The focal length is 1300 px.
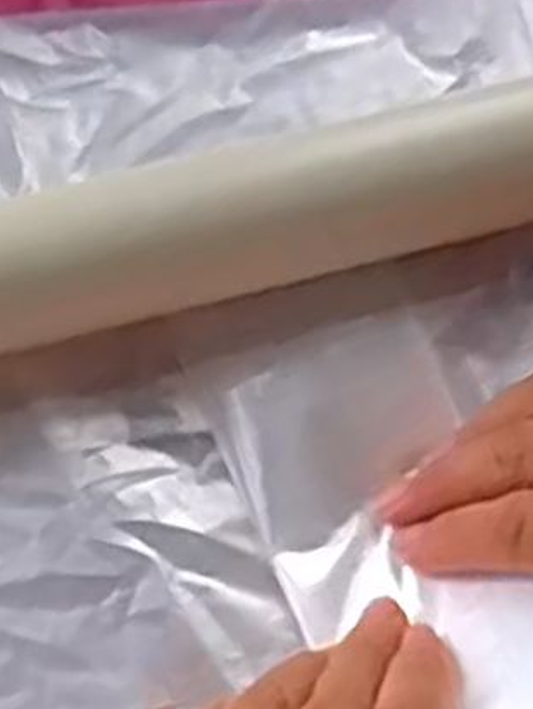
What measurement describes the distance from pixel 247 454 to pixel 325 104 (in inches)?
4.39

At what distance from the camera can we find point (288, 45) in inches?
15.44

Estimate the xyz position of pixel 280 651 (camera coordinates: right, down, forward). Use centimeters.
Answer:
(0.4, 7.5, 32.7)

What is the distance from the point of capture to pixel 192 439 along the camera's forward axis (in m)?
0.350

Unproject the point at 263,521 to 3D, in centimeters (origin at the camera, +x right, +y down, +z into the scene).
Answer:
(-0.1, 4.3, 33.7)

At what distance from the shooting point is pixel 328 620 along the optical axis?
1.078ft

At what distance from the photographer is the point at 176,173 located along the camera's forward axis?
0.354 meters

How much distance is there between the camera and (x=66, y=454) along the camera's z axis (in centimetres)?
34.9

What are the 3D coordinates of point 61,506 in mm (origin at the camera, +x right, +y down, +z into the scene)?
(-53, 40, 344)

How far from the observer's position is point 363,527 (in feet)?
1.111

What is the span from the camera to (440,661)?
29.0cm

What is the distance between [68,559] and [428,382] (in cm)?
10.5

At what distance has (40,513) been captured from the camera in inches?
13.52

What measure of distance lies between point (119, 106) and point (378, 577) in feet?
0.521

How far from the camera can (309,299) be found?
1.196 ft
